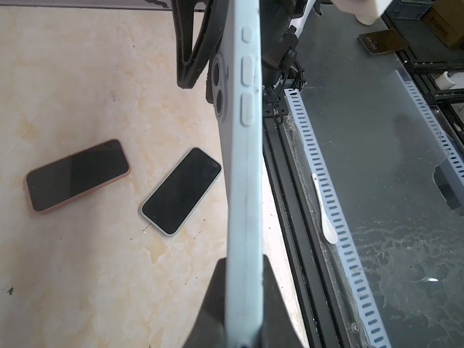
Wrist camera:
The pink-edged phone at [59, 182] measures 0.074 m across.
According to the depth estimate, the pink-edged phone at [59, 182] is 0.371 m from the camera.
